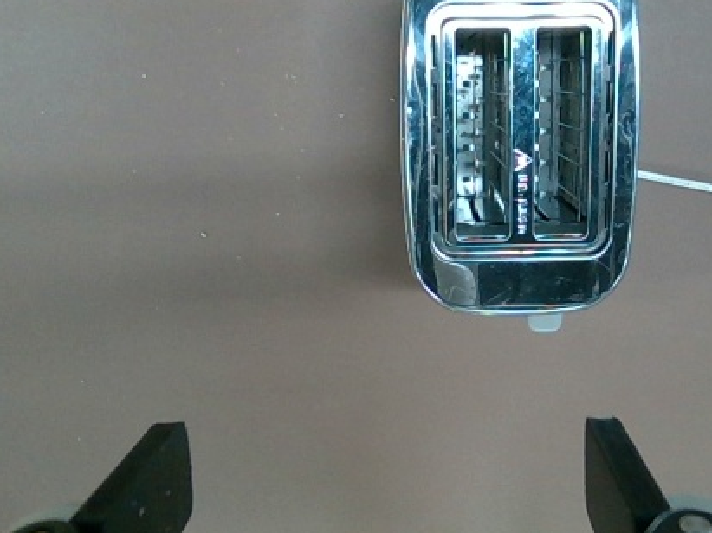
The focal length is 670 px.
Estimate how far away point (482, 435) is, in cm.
65.9
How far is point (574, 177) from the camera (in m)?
0.478
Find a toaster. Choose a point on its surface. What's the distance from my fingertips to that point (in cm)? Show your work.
Where the fingertips would meet: at (387, 431), depth ≈ 16.4 cm
Toaster: at (518, 28), depth ≈ 41.9 cm
Forward = object depth - fingertip depth = 41.9 - 16.4 = 25.5 cm
Right of the fingertips ≈ 6.5 cm
Down from the fingertips ≈ -15.9 cm
Distance = √(forward² + right² + down²) = √(25.5² + 6.5² + (-15.9)²) = 30.7 cm
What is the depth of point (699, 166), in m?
0.615
